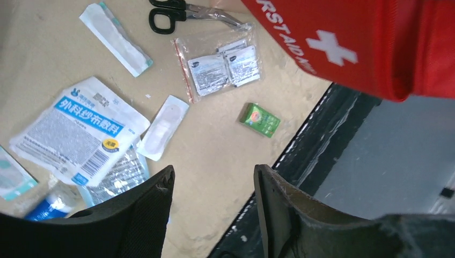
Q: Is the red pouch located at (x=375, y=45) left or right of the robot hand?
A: right
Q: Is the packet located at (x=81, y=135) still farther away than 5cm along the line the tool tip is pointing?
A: Yes.
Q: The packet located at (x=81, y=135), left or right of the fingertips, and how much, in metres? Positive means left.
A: 0.163
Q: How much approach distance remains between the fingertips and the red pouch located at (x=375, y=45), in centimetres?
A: 2.8
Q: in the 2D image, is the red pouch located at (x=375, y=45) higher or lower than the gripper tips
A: Higher.
